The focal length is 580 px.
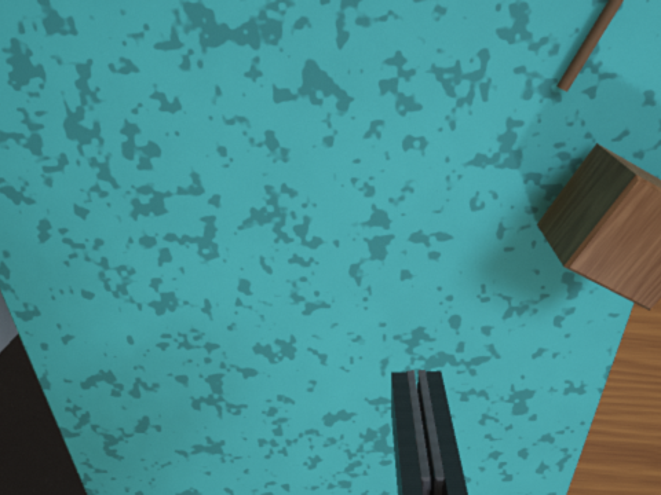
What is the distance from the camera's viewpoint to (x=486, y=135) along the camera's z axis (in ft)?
0.646

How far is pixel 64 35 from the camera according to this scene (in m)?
0.191

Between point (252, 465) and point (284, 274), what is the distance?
0.105 m

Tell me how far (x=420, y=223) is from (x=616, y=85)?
0.263 ft

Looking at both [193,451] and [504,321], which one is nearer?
[504,321]

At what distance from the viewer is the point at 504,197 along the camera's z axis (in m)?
0.207

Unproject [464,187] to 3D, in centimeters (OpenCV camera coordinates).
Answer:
(4.8, -2.2, 20.6)

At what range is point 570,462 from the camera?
0.262m

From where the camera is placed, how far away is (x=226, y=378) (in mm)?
251

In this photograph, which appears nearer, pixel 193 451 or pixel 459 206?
pixel 459 206

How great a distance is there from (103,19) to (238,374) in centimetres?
14.5

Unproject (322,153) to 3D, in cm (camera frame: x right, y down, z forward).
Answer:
(-0.3, -3.3, 20.3)

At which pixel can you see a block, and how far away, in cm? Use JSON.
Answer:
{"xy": [625, 228], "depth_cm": 17.2}

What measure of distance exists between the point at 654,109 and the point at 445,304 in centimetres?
10.2

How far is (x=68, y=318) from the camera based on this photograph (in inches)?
9.49

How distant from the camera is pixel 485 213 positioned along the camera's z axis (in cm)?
21.0

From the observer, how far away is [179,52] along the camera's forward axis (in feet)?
0.627

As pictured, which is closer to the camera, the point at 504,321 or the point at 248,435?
the point at 504,321
